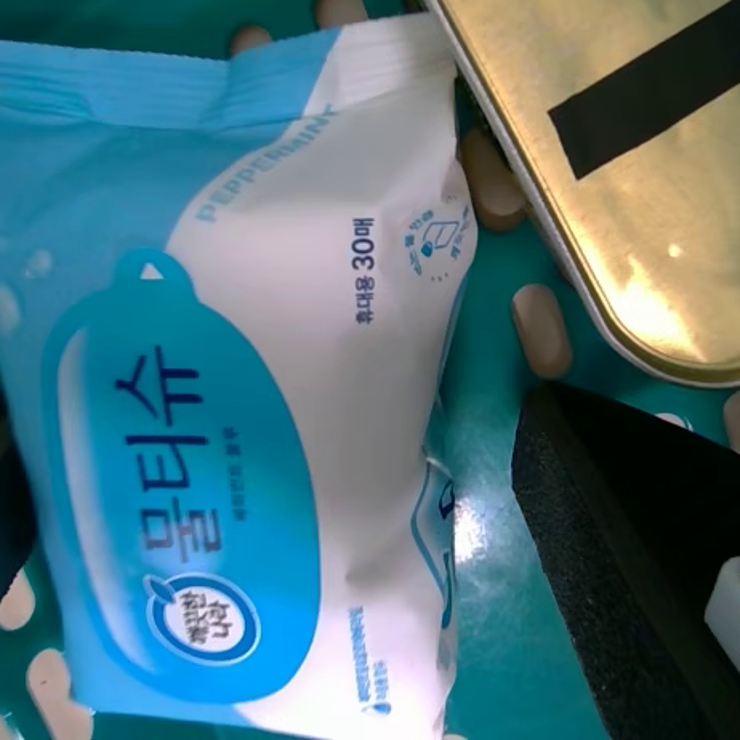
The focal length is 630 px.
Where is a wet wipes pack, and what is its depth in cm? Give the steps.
Pixel: (223, 388)
Opposite edges: (8, 402), (440, 375)
Size in pixels = √((440 − 8)² + (402 − 375)²) = 433 px
Actual size ≈ 7.0 cm
Distance = focal length × actual size / size in pixels = 630 × 7.0 / 433 = 10.2 cm
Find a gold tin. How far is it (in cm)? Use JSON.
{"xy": [718, 252], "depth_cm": 8.4}
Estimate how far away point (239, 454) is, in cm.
9.6
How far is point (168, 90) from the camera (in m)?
0.103
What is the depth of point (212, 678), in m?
0.112
